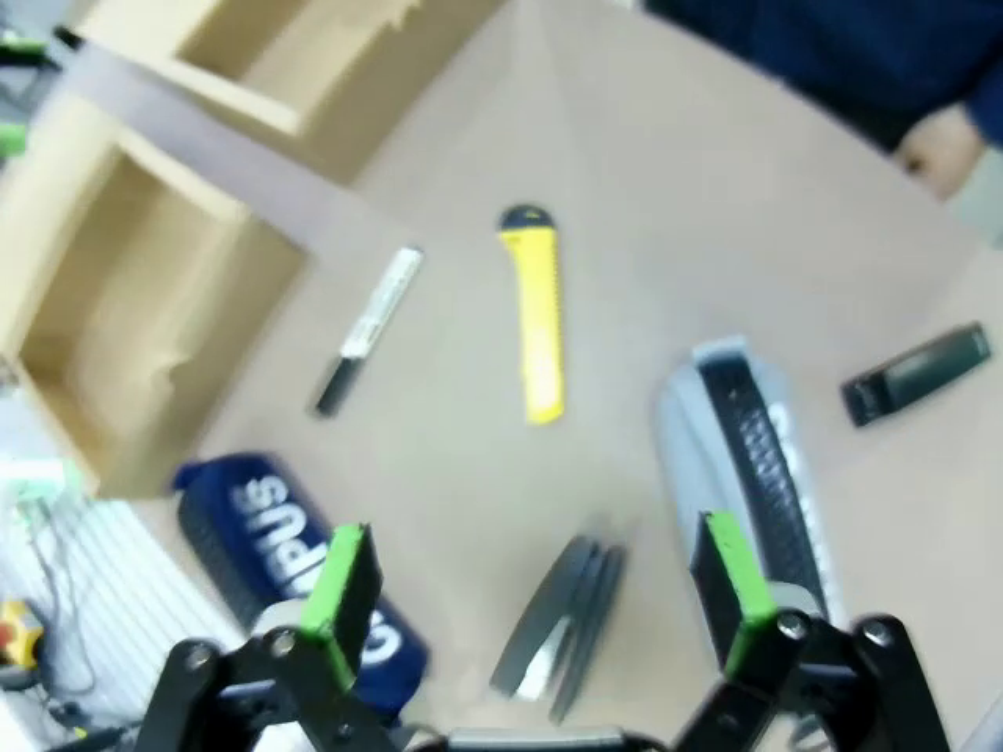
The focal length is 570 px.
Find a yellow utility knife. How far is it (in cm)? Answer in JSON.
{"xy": [527, 227], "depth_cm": 36.7}
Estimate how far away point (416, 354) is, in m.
0.388
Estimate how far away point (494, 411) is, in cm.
37.4
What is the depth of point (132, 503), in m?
0.421
